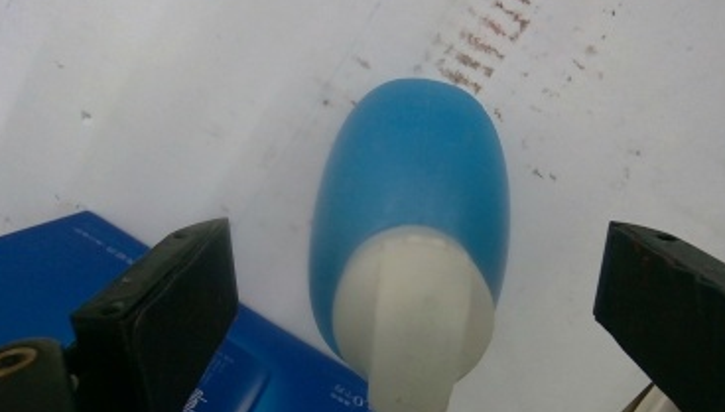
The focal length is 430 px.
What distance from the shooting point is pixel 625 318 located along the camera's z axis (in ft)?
0.286

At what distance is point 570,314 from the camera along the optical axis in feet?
0.951

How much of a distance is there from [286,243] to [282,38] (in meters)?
0.128

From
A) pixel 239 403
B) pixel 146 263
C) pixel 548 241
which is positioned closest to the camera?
pixel 146 263

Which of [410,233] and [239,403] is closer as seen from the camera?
[410,233]

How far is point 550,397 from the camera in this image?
30.6cm

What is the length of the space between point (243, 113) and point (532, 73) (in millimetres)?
178

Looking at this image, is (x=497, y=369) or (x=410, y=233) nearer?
(x=410, y=233)

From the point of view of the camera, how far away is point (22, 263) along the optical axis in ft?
0.701

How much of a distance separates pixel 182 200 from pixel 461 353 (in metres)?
0.245

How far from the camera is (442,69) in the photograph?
0.842 feet

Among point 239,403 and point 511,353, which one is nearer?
point 239,403

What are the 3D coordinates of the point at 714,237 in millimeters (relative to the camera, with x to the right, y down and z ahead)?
(231, 21, 273)

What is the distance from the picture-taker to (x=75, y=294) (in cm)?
21.5

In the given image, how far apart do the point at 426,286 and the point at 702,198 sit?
0.280 metres

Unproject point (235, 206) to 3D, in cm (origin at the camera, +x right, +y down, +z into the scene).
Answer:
(-8.3, 0.0, 28.1)

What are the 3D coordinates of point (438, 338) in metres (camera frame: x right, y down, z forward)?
(0.014, 0.024, 0.077)

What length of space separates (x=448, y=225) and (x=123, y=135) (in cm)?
25.4

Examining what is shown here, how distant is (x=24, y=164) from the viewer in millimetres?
280

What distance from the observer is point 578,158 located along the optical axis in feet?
0.870

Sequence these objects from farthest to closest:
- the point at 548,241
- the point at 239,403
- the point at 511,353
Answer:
the point at 511,353, the point at 548,241, the point at 239,403

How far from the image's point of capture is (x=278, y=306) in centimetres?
29.5

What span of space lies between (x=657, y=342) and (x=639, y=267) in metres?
0.014
